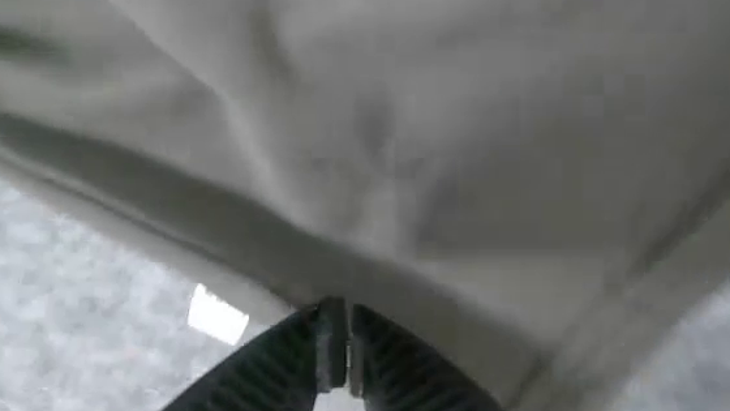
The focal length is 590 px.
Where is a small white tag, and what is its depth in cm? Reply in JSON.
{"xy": [219, 316], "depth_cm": 16.8}
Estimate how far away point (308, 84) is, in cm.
12.7
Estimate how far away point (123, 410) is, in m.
0.19
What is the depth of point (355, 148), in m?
0.13
